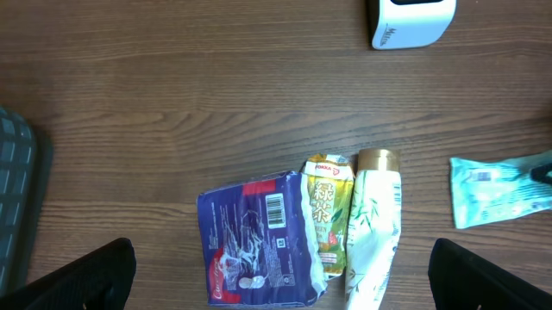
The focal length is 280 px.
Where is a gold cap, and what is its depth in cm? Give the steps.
Location: (378, 160)
Edges: (359, 159), (399, 160)
Size in pixels = √((399 − 359)² + (160 − 159)²) = 40 px
Real size ≈ 4.5 cm
Distance = focal length × real size / size in pixels = 280 × 4.5 / 40 = 31.5 cm
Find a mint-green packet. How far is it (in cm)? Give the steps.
Location: (495, 189)
Edges: (500, 161), (504, 220)
Size in pixels = √((504 − 500)² + (220 − 161)²) = 59 px
Real size ≈ 7.4 cm
Distance = focal length × real size / size in pixels = 280 × 7.4 / 59 = 35.1 cm
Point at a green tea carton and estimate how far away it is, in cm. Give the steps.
Location: (328, 214)
Edges: (323, 154), (345, 254)
Size in pixels = √((345 − 323)² + (254 − 154)²) = 102 px
Real size ≈ 12.1 cm
Distance = focal length × real size / size in pixels = 280 × 12.1 / 102 = 33.2 cm
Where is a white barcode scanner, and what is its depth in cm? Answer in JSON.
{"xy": [412, 21], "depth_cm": 33.1}
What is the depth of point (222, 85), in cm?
38.9
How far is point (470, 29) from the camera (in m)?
0.383
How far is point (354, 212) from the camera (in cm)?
33.4
